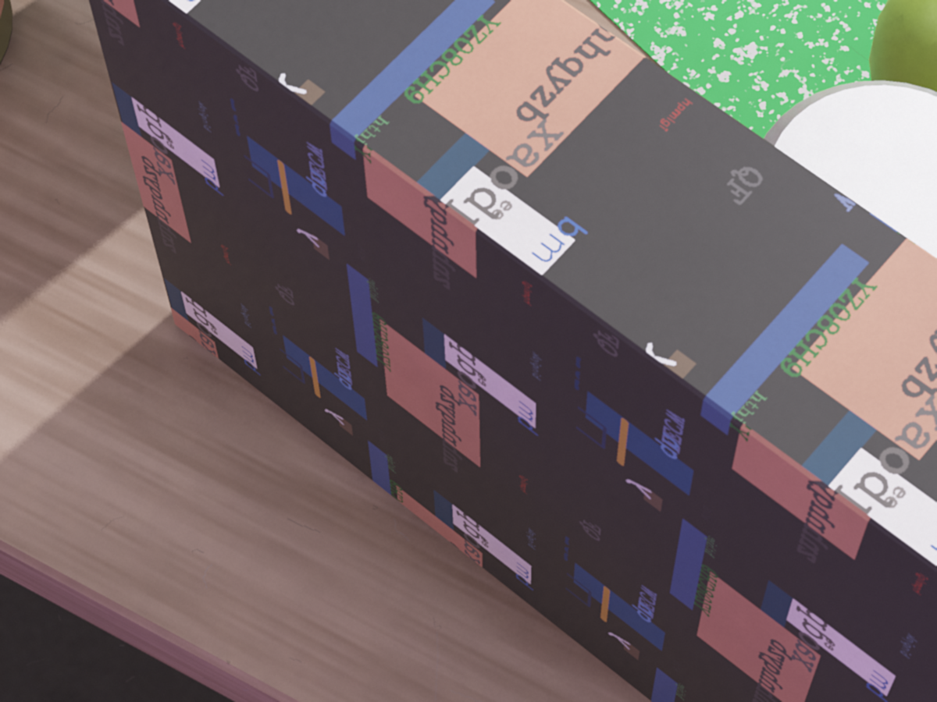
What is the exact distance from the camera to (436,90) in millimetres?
508

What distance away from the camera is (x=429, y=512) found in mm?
657

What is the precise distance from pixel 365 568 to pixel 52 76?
18.9 centimetres

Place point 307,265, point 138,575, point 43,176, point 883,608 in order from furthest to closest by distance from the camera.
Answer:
point 43,176, point 138,575, point 307,265, point 883,608

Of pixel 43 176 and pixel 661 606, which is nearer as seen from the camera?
pixel 661 606

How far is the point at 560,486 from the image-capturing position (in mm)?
569

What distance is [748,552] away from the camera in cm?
51.8

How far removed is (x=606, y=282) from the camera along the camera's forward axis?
48.7cm

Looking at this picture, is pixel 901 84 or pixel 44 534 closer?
pixel 901 84

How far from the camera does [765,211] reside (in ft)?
1.619

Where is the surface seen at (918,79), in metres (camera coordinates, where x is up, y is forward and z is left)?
(0.076, 0.672, -0.126)

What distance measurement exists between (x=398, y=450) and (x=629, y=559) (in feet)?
0.289

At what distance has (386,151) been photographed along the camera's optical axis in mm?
501

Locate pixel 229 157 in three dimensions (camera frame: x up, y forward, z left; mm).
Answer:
(45, 562, 56)

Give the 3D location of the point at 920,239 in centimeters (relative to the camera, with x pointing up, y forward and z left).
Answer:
(2.6, 56.7, -10.7)

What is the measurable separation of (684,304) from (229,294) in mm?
188

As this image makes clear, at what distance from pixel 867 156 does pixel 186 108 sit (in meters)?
0.163

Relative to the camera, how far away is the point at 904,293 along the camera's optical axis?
0.485 metres

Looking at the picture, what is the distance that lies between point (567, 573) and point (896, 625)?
13.8 centimetres

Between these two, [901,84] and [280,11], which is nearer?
[280,11]

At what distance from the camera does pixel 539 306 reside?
499 millimetres

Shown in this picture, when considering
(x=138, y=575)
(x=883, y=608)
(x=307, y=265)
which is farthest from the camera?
(x=138, y=575)

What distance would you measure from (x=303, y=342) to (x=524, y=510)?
0.075 meters
